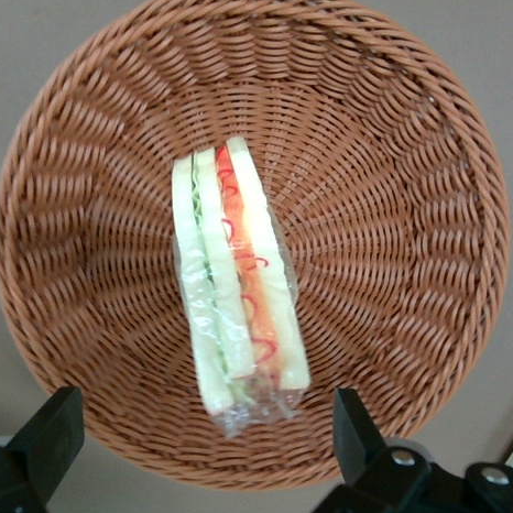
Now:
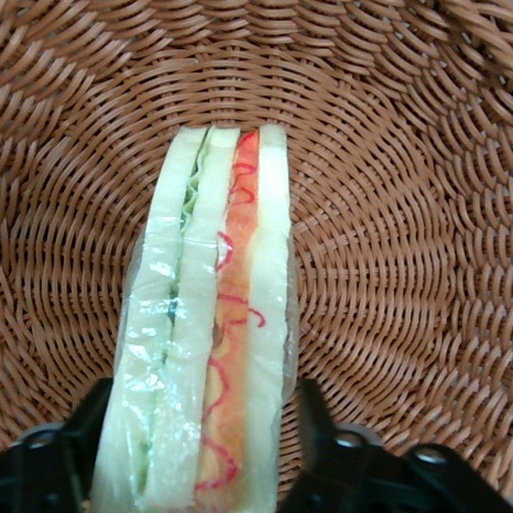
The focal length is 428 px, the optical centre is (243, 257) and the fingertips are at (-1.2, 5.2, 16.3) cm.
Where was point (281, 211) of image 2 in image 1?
[258, 192]
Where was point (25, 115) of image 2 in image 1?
[71, 191]
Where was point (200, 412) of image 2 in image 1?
[245, 325]
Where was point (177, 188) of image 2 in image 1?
[186, 202]
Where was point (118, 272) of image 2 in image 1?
[167, 274]
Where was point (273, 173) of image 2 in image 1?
[245, 169]
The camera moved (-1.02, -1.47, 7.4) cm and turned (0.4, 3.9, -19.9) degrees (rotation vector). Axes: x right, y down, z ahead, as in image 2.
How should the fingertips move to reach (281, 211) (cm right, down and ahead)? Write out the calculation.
Match in image 1: (258, 192)
Lens distortion: small
Corrected for the turn = (258, 192) rotated by (-0.4, -3.9, 19.9) degrees = (250, 199)
Shift in x = 250 − 281 = -31 px
Pixels from centre = 250 − 243 = 7 px
Depth = (focal length × move right − pixels from centre × move ahead) ÷ shift = (428 × (-1.02) − 7 × 7.4) ÷ (-31) = (-436.56 − 51.8) ÷ (-31) = -488.36 ÷ (-31) = 15.8 cm
Right of the camera = (x − centre x) × depth ÷ focal length = (281 − 243) × 15.8 ÷ 428 = 1.4 cm
Down from the camera = (y − centre y) × depth ÷ focal length = (211 − 257) × 15.8 ÷ 428 = -1.7 cm
From the fingertips = (right, down, depth) − fingertips = (1.4, -1.7, 15.8) − (-1.2, 5.2, 16.3) = (2.6, -6.9, -0.5) cm
Would closing now pinch that exact spot? no
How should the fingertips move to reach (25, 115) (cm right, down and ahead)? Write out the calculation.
Match in image 1: (71, 191)
Lens distortion: small
Corrected for the turn = (71, 191) rotated by (-0.4, -3.9, 19.9) degrees = (71, 131)
Shift in x = 71 − 25 = 46 px
Pixels from centre = 71 − 243 = -172 px
Depth = (focal length × move right − pixels from centre × move ahead) ÷ shift = (428 × (-1.02) − (-172) × 7.4) ÷ 46 = (-436.56 − (-1272.8)) ÷ 46 = 836.24 ÷ 46 = 18.2 cm
Right of the camera = (x − centre x) × depth ÷ focal length = (25 − 243) × 18.2 ÷ 428 = -9.3 cm
Down from the camera = (y − centre y) × depth ÷ focal length = (115 − 257) × 18.2 ÷ 428 = -6.0 cm
From the fingertips = (right, down, depth) − fingertips = (-9.3, -6.0, 18.2) − (-1.2, 5.2, 16.3) = (-8.1, -11.2, 1.9) cm
Would closing now pinch that exact spot? no
